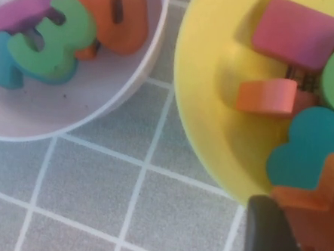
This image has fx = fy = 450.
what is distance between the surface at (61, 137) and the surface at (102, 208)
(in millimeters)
41
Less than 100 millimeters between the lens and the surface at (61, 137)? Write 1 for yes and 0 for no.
0
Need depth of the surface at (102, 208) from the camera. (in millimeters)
218
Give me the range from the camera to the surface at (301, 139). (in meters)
0.177
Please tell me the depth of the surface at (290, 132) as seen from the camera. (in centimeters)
17.9
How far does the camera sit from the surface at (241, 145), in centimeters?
20.0
